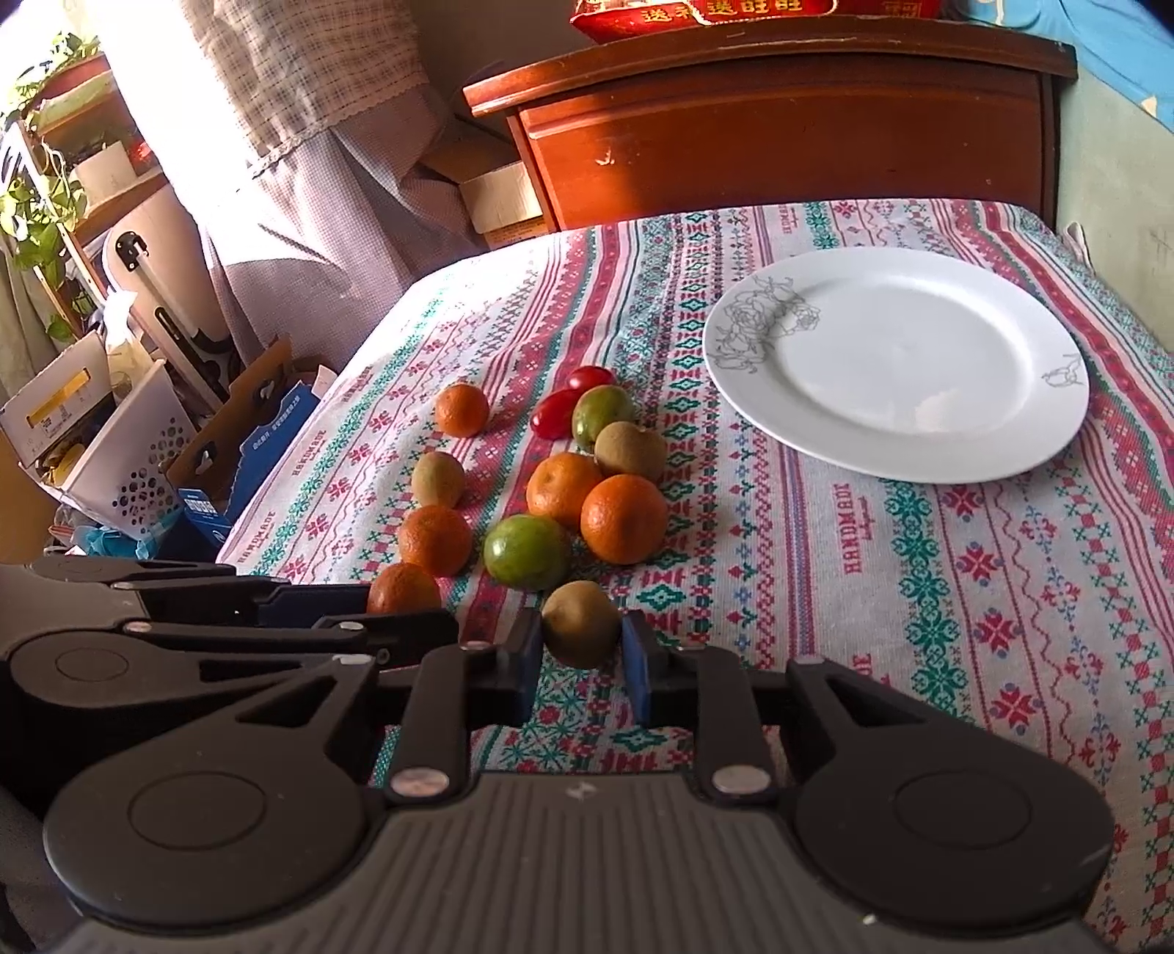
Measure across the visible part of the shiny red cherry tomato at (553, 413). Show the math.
True size ≈ 2.4 cm
Edge pixels: (548, 438), (558, 390)
Size in the image = √((558 − 548)² + (438 − 390)²) = 49 px
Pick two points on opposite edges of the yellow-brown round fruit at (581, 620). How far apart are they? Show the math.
True size ≈ 2.3 cm
Edge pixels: (581, 580), (581, 668)
Size in the image = 668 − 580 = 88 px
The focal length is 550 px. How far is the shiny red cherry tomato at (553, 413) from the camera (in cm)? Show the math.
Depth = focal length × true size / size in the image = 550 × 2.4 / 49 = 26.9 cm
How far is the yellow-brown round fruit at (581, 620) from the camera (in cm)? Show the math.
Depth = focal length × true size / size in the image = 550 × 2.3 / 88 = 14.4 cm
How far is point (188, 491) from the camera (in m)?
0.480
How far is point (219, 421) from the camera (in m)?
0.526
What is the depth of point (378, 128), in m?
0.487
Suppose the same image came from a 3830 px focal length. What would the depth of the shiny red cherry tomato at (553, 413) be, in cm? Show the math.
Depth = focal length × true size / size in the image = 3830 × 2.4 / 49 = 187.6 cm
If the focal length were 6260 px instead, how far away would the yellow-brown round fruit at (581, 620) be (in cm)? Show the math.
Depth = focal length × true size / size in the image = 6260 × 2.3 / 88 = 163.6 cm
